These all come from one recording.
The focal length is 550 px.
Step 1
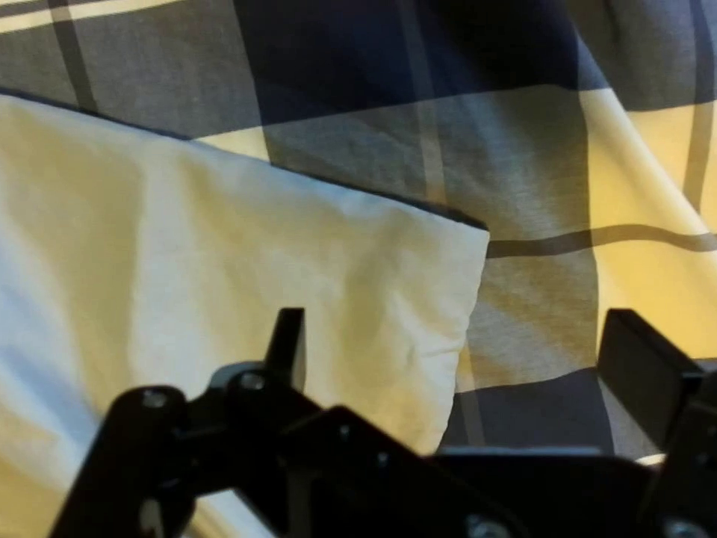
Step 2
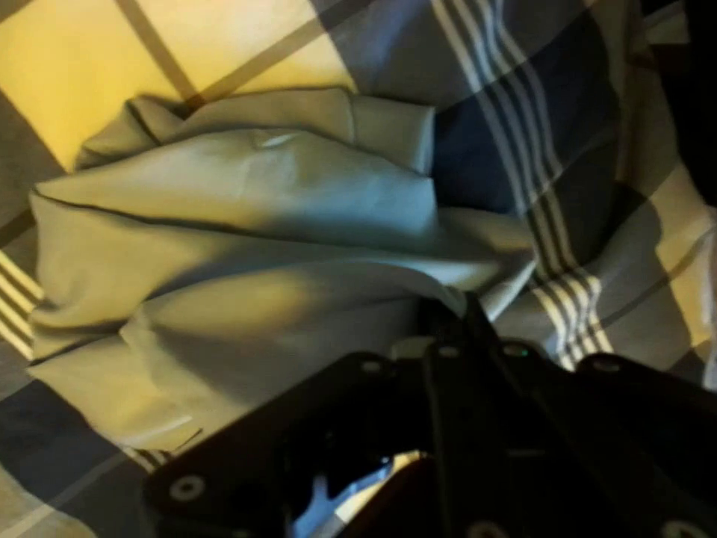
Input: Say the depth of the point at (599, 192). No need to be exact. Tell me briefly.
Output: The camera is 36 cm from the point at (599, 192).
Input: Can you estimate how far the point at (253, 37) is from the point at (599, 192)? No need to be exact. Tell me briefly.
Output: About 23 cm apart.
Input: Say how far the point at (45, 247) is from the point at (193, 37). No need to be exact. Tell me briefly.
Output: Roughly 13 cm in a straight line.
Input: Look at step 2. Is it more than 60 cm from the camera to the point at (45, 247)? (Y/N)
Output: N
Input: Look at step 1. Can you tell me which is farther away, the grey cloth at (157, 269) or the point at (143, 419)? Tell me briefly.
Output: The grey cloth at (157, 269) is deeper.
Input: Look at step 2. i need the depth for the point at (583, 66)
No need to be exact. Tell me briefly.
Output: 33 cm or so.
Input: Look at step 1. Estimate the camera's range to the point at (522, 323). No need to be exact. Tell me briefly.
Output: Close to 29 cm.
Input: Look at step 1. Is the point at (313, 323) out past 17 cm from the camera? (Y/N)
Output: Y
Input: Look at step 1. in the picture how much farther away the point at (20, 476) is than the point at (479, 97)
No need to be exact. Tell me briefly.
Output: Just about 5 cm.
